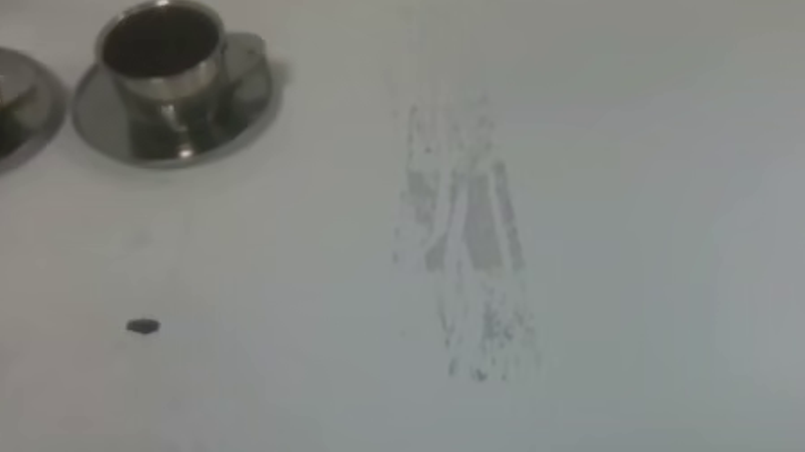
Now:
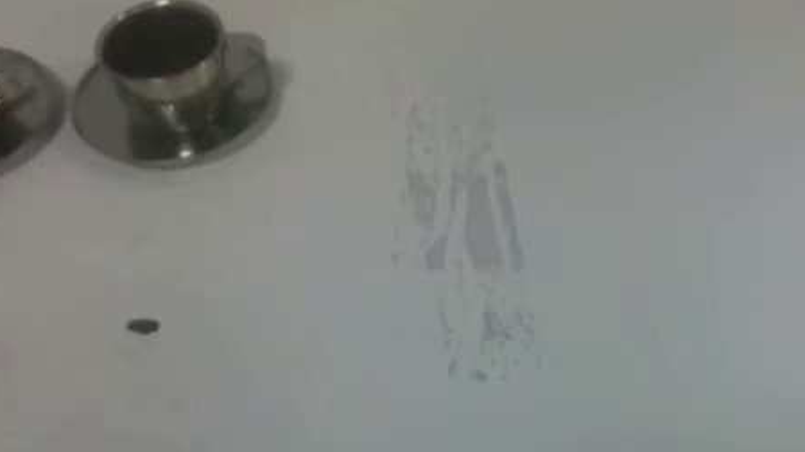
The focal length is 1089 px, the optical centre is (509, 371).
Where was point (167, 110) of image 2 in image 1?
[167, 110]
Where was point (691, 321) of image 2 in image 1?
[691, 322]
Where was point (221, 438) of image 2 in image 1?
[220, 438]
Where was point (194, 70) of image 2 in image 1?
[194, 71]
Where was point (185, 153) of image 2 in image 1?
[185, 153]
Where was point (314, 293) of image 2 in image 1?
[314, 293]
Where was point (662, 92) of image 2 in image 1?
[662, 92]
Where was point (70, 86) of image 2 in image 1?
[71, 87]
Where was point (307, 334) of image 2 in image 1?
[306, 334]
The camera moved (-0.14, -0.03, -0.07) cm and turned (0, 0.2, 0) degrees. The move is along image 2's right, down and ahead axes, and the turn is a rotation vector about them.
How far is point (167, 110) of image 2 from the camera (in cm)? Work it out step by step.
Same point in image 1: (167, 110)
Lens distortion: small
With the camera's turn undone = (167, 110) rotated by (0, -0.2, 0) degrees = (163, 110)
Parallax in x = 163 - 167 = -4 px, too small to triangulate
Depth by eye ≈ 48.9 cm
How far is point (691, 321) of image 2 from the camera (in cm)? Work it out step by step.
Same point in image 1: (691, 322)
Lens distortion: small
With the camera's turn undone = (691, 322) rotated by (0, -0.2, 0) degrees = (687, 322)
Parallax in x = 687 - 691 = -4 px, too small to triangulate
Depth by eye ≈ 44.1 cm
